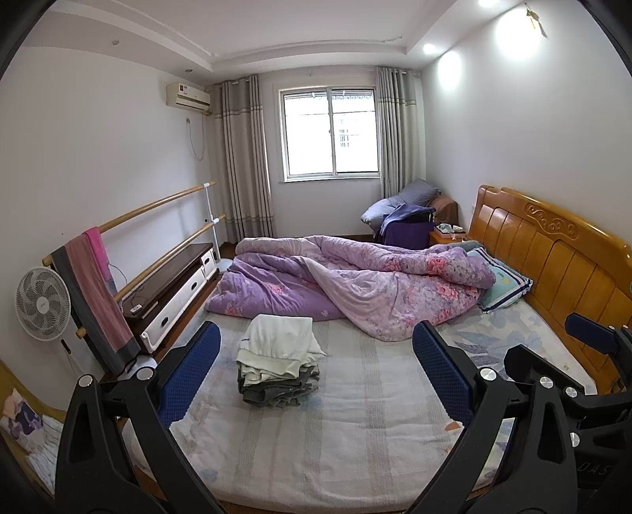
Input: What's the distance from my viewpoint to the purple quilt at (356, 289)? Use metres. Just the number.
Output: 1.25
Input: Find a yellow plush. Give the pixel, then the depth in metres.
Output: no yellow plush visible
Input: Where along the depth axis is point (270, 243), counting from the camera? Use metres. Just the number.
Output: 1.77
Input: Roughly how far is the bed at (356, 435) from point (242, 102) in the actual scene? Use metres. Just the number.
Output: 3.78
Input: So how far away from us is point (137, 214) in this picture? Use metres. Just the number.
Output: 1.49
